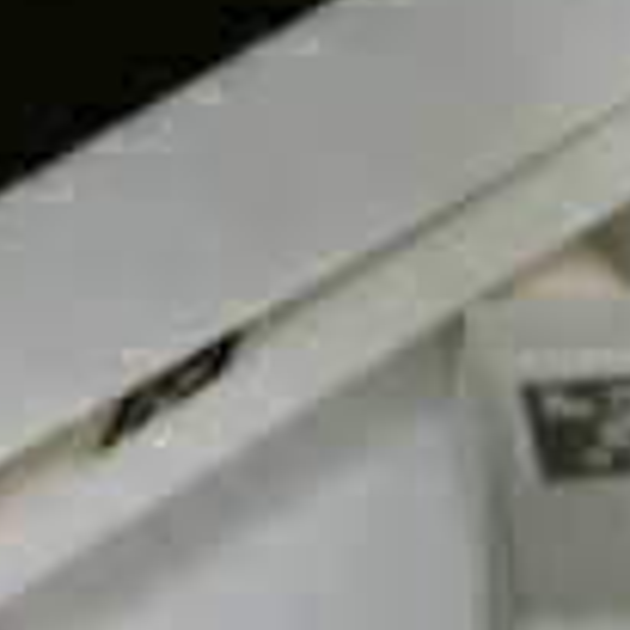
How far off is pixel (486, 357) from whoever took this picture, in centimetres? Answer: Maybe 12.3 centimetres.
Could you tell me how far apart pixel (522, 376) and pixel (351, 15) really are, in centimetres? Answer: It comes to 3.7 centimetres.
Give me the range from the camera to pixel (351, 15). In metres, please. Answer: Somewhere near 0.131 metres.
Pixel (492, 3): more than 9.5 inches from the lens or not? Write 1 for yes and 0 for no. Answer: 0
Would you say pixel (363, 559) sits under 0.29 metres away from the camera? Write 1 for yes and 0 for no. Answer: 1
